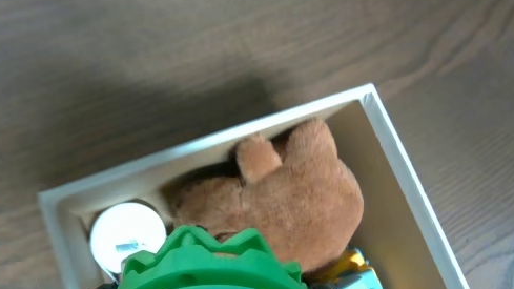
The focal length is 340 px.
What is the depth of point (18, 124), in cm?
25.2
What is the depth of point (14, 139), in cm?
24.9
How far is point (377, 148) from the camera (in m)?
0.20
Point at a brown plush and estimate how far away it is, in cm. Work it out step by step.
Location: (293, 198)
Edges: (237, 147), (302, 271)
Apparent size = sqrt((302 - 237)^2 + (271 - 147)^2) = 140 px
Physical size ≈ 8.5 cm
Depth = focal length * physical size / apparent size = 340 * 8.5 / 140 = 20.6 cm
